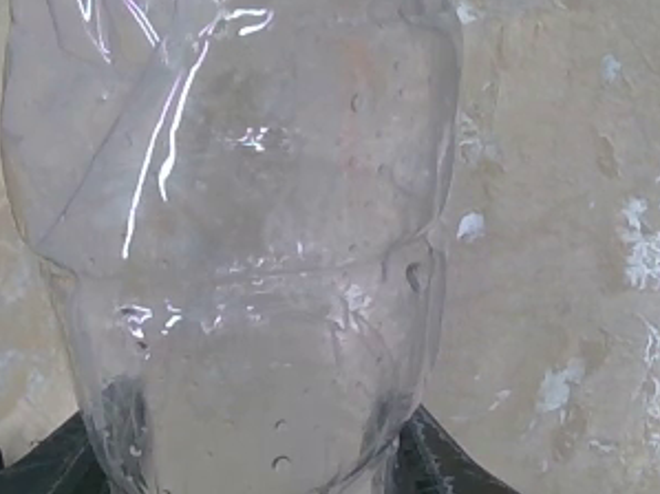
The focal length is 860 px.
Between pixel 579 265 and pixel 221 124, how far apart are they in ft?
0.709

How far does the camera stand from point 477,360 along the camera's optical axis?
10.91 inches

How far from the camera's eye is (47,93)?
8.7 cm

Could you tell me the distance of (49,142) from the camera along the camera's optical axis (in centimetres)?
8.6

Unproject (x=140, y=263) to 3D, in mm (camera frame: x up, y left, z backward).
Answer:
(-2, 18, -82)

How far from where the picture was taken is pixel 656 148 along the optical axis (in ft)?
0.920

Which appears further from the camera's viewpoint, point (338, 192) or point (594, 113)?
point (594, 113)

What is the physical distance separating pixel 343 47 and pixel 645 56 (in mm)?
232

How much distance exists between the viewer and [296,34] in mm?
83

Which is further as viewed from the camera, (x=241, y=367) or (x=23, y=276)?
(x=23, y=276)

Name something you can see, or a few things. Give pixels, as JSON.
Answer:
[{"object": "clear bottle", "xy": [232, 217]}]

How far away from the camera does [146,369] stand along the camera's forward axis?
3.34 inches

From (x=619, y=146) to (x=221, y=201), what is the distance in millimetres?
228

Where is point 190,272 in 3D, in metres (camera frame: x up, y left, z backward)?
(-0.002, 0.013, -0.082)

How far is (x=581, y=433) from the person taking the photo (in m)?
0.265

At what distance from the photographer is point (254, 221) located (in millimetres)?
83

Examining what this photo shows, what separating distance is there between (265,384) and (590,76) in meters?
0.236
